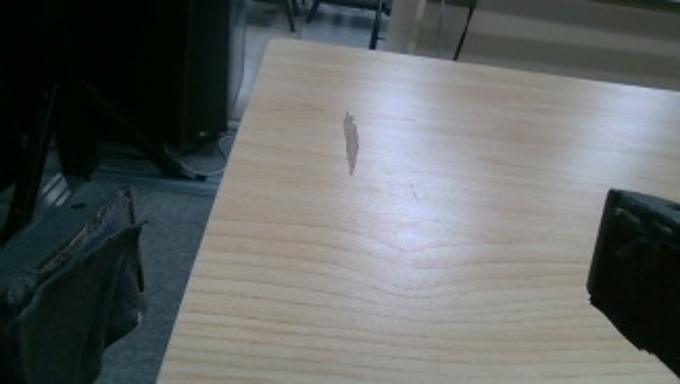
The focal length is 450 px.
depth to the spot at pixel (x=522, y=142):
34.4 centimetres
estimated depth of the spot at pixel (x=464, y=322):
17.8 centimetres
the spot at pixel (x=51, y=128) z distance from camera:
100.6 centimetres
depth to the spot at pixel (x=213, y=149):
151.7 centimetres
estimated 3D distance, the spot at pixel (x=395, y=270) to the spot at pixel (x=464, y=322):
3.5 centimetres
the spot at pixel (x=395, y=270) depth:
19.7 centimetres
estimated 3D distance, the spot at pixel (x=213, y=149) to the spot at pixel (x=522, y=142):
130.7 centimetres
